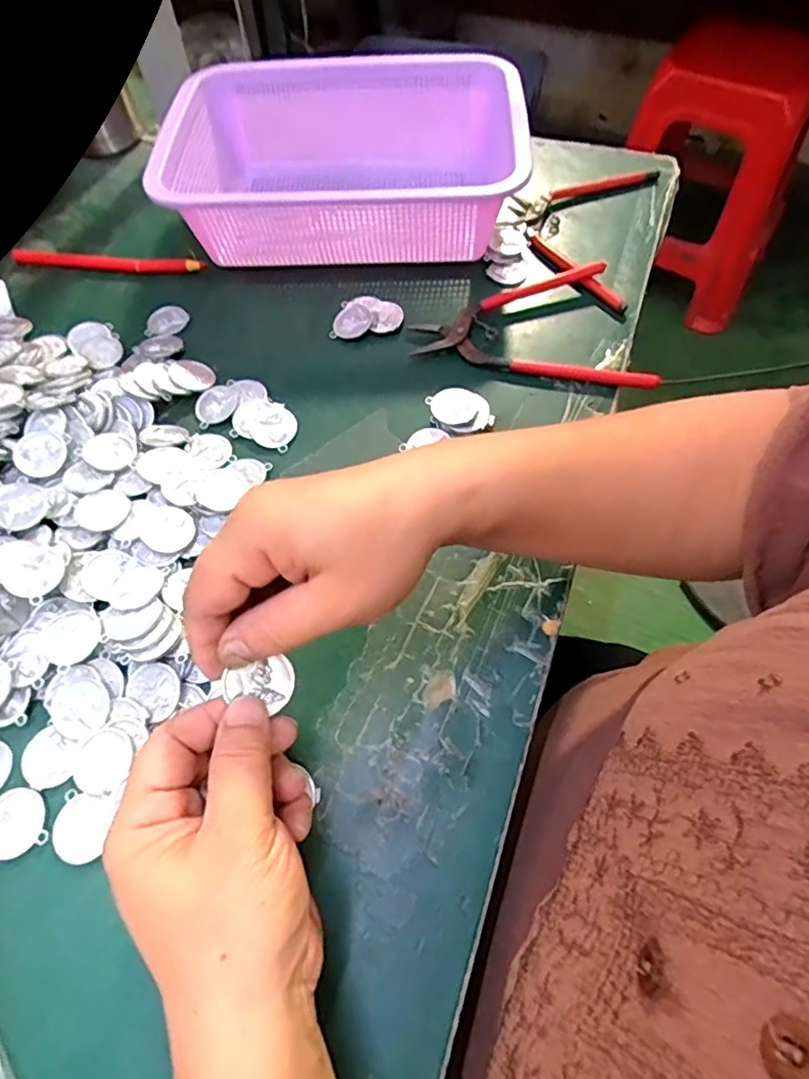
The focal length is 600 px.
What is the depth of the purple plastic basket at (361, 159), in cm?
46.3
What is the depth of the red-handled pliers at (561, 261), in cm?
47.3
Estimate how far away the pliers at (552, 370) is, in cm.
42.2
